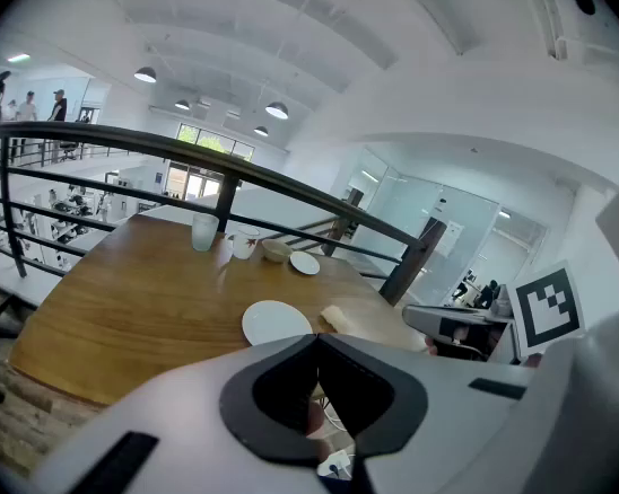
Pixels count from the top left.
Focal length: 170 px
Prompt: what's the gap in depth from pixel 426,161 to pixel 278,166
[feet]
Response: 6.7

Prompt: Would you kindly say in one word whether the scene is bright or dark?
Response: Bright

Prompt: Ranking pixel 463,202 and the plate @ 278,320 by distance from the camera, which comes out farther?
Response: pixel 463,202

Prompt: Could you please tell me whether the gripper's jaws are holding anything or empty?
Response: They look empty

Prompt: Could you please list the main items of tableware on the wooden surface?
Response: Two cups, two white plates and a bowl

